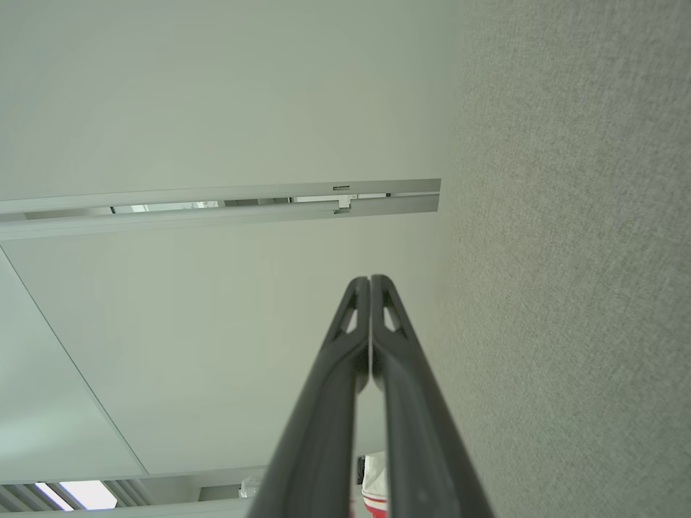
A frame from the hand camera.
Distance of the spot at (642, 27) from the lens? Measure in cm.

13.8 centimetres.

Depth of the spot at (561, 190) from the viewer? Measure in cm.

19.6 centimetres.

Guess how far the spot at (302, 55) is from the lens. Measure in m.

0.620 metres.

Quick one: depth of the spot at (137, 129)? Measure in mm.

684 millimetres.

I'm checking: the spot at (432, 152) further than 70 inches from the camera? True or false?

False.

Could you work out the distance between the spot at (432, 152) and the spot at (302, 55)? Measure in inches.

12.0 inches.

